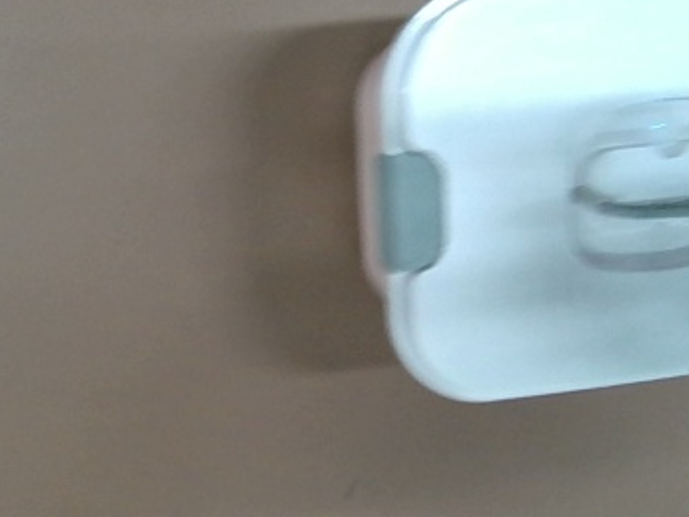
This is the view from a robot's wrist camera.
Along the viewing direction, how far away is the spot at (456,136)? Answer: 42.8 centimeters.
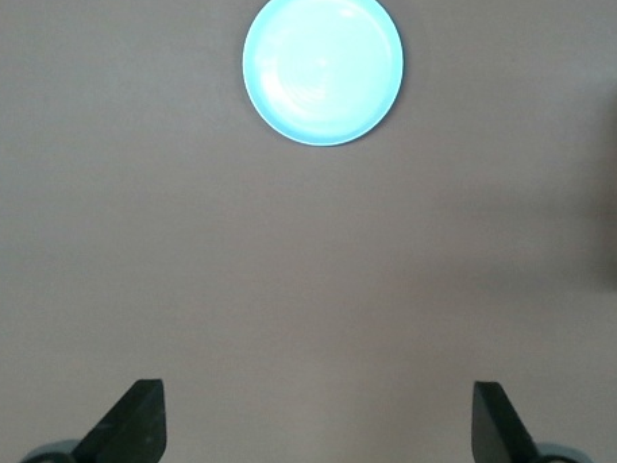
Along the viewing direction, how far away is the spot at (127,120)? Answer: 65.7 centimeters.
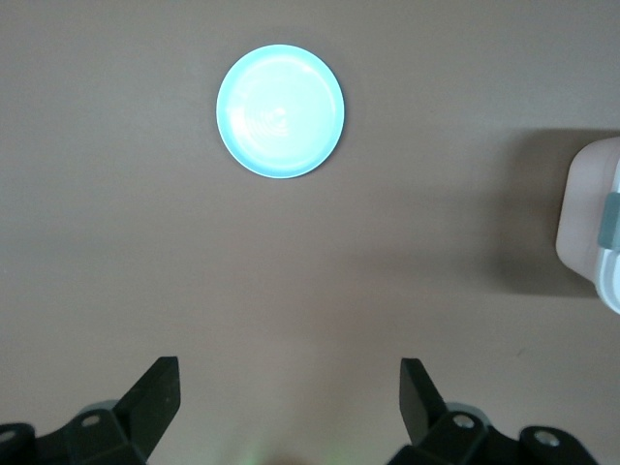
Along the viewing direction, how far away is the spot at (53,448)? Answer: 10.2 centimeters.
